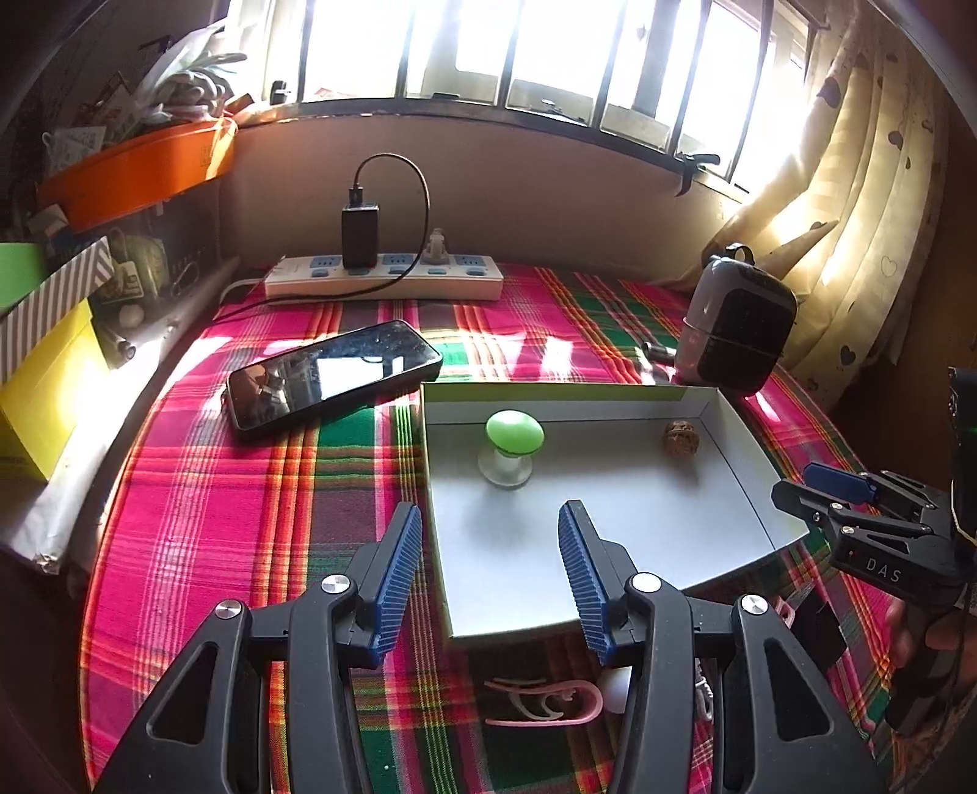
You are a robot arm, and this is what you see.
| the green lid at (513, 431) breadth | 33 millimetres. |
